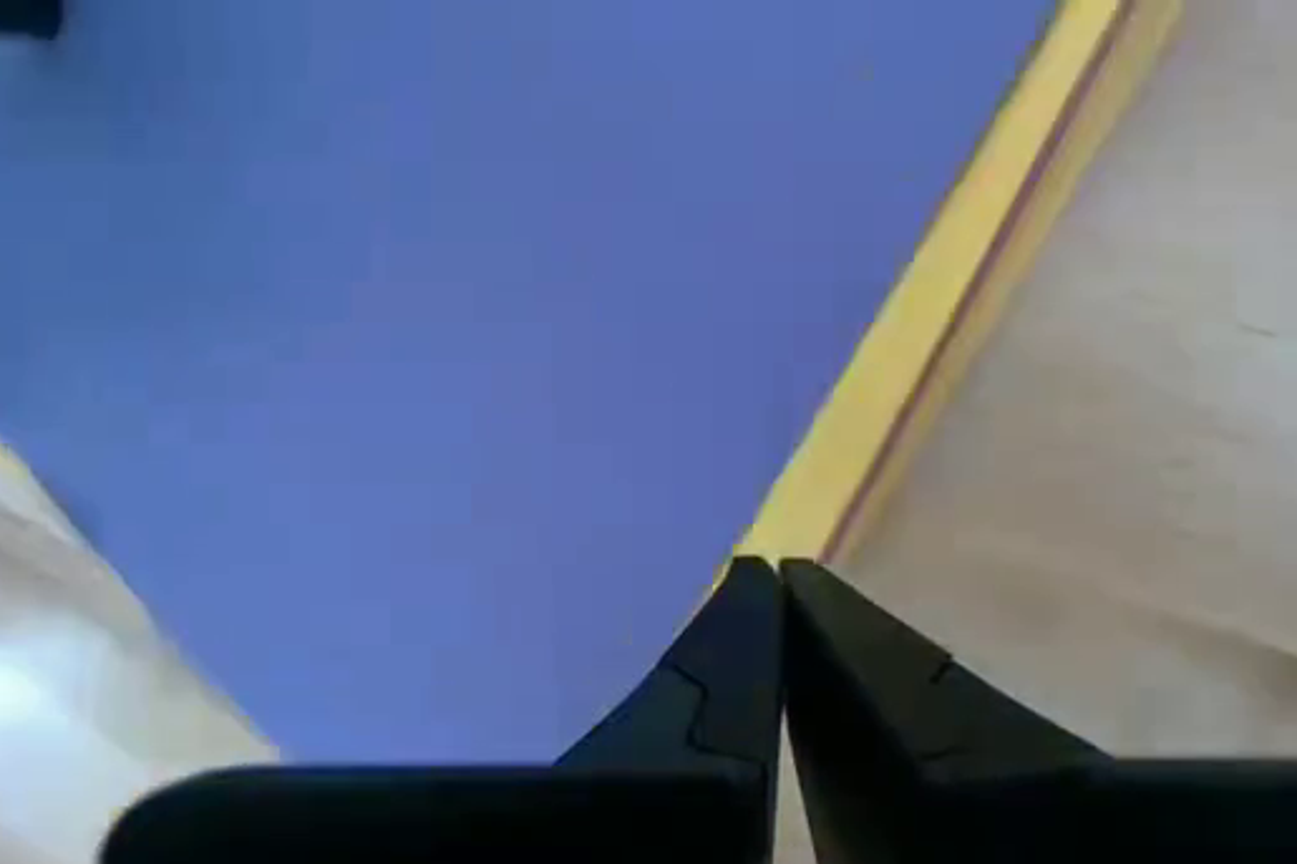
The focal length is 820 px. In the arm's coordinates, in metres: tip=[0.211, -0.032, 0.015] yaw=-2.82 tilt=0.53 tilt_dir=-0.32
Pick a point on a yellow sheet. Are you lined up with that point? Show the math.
Yellow sheet: at (965, 301)
Going straight down, the gripper lands at: (851, 560)
Error right in the image ≈ 0.017 m
Error up in the image ≈ 0.042 m
Image right, in the arm's axes = (cos(yaw), sin(yaw)) = (cos(-2.82), sin(-2.82)) = (-0.949, -0.316)
Image up, in the arm's axes = (-sin(yaw), cos(yaw)) = (0.316, -0.949)
Move = error right × image right + error up × image up = 0.017 × (-0.949, -0.316) + 0.042 × (0.316, -0.949) = (-0.003, -0.045) m
Target = tip + move = (0.211, -0.032) + (-0.003, -0.045) = (0.208, -0.077) m
Length of the move = √((-0.003)² + (-0.045)²) = 0.045 m
Lined up (within 0.02 m)? 0.045 ≥ 0.02, so no
